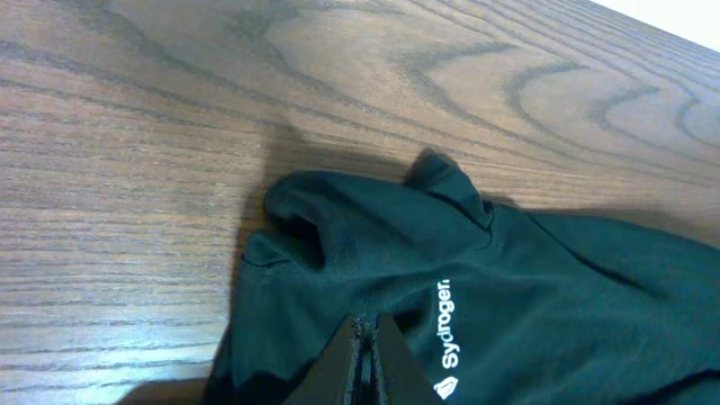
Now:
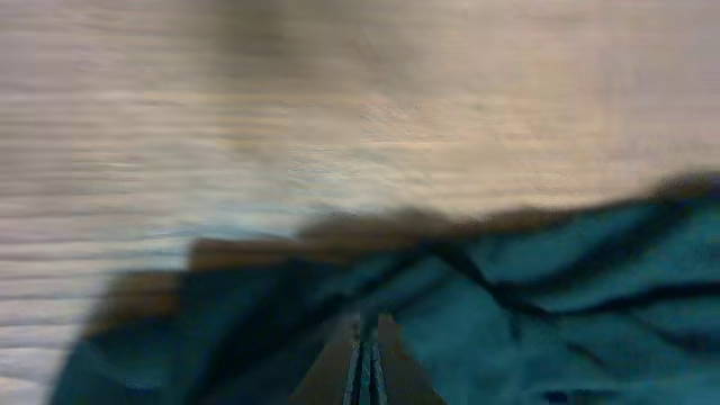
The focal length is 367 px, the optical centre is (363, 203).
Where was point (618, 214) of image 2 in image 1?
[545, 328]
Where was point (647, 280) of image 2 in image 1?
[566, 382]
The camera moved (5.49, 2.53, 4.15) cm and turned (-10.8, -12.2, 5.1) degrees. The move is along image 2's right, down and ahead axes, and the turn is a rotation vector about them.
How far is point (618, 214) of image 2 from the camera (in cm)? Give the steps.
In image 1: (545, 328)
Lens distortion: small
Corrected for the turn = (545, 328) rotated by (10.8, 12.2, -5.1) degrees = (653, 245)
Disparity in x = 653 - 618 = 35 px
Pixels from centre = 653 - 363 = 290 px
Depth = (focal length × move right - pixels from centre × move ahead) / disparity = (367 × 5.49 - 290 × 4.15) / 35 = (2014.83 - 1203.5) / 35 = 811.33 / 35 = 23.2 cm
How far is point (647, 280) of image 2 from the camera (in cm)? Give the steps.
In image 1: (566, 382)
Lens distortion: small
Corrected for the turn = (566, 382) rotated by (10.8, 12.2, -5.1) degrees = (677, 300)
Disparity in x = 677 - 647 = 30 px
Pixels from centre = 677 - 363 = 314 px
Depth = (focal length × move right - pixels from centre × move ahead) / disparity = (367 × 5.49 - 314 × 4.15) / 30 = (2014.83 - 1303.1) / 30 = 711.73 / 30 = 23.7 cm
